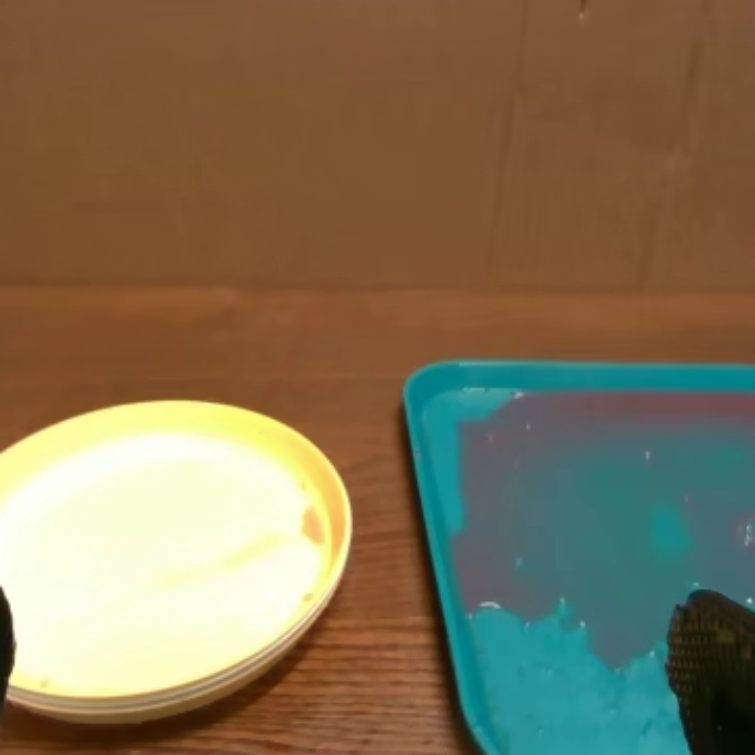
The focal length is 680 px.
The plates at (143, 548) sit 24.8 centimeters from the gripper's fingertips.
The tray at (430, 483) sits 28.3 centimeters from the gripper's fingertips.
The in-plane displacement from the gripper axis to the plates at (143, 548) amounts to 9.5 centimeters to the left and 14.0 centimeters down.
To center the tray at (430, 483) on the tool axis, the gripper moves 4.7 centimeters to the right and 14.3 centimeters down.
